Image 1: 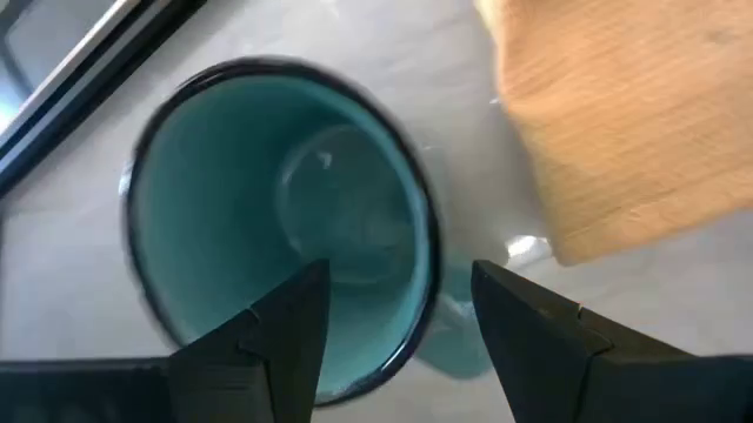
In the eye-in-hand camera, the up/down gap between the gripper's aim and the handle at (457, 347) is 3.5in down.
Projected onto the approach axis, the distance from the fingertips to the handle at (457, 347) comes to 3.0in.
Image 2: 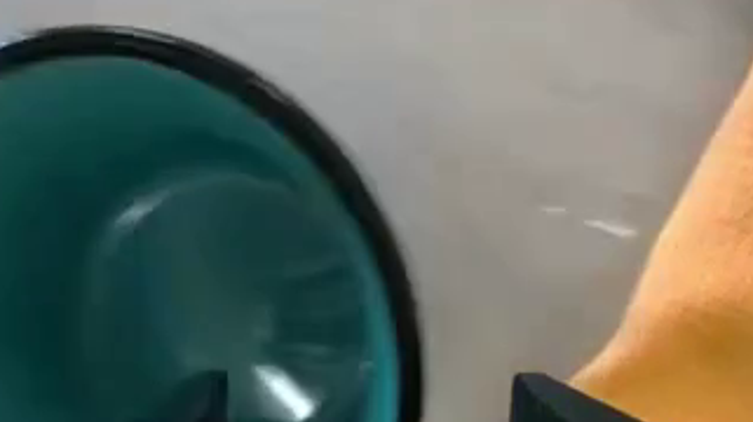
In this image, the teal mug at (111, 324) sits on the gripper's left.
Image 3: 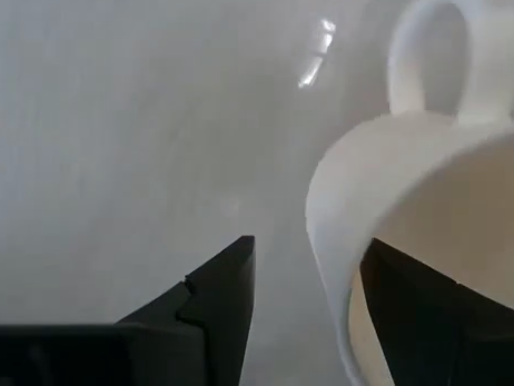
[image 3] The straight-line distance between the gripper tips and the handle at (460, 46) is 5.0in.
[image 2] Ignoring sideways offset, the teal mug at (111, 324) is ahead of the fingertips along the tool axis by 3.7in.
